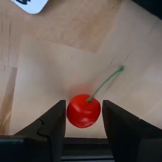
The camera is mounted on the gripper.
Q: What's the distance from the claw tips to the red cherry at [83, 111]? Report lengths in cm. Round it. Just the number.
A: 1
